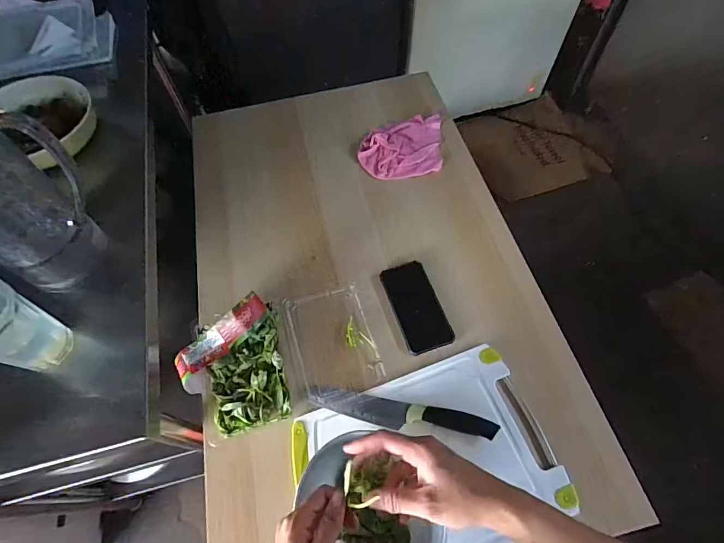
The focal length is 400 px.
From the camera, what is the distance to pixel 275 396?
1.991ft

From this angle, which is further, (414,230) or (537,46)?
(537,46)

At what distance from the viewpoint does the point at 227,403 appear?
0.611 metres

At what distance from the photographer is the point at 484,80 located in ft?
6.258

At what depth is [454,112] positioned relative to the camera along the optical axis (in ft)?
6.585

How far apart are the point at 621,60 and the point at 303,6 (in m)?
1.403

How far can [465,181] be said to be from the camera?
2.697 feet

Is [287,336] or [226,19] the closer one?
[287,336]

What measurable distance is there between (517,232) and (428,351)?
5.279 feet

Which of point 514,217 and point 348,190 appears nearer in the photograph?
point 348,190

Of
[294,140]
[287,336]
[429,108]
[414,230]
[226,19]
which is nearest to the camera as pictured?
[287,336]

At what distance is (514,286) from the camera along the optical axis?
70.7 cm

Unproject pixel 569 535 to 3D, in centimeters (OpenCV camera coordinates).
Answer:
(16.9, 21.6, 32.4)

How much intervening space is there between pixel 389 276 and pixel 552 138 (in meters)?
1.546

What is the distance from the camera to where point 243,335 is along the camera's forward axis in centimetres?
62.4

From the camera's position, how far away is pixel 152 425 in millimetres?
482

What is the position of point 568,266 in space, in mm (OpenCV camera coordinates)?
(986, -25, 1893)

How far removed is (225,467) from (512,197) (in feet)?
6.125

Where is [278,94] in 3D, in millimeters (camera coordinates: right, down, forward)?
(-300, -637, 1427)

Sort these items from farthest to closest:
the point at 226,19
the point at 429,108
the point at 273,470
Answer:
the point at 226,19, the point at 429,108, the point at 273,470

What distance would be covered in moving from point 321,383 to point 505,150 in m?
1.782

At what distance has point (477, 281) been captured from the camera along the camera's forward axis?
2.371 feet

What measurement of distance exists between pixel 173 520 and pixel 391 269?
1.084 metres
